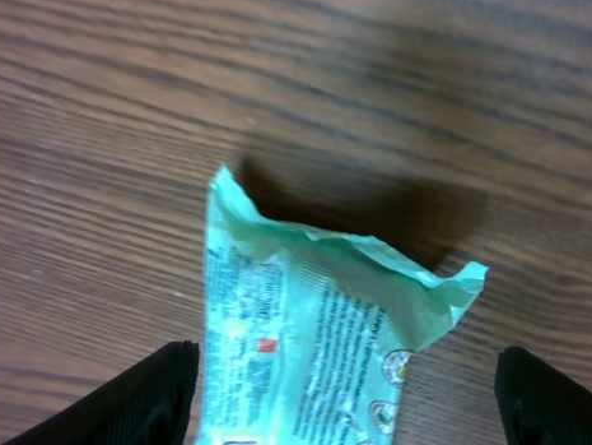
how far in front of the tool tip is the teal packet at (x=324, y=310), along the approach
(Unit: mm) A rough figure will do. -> 21 millimetres
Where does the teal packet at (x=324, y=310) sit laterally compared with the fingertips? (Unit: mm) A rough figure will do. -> 7 millimetres to the left
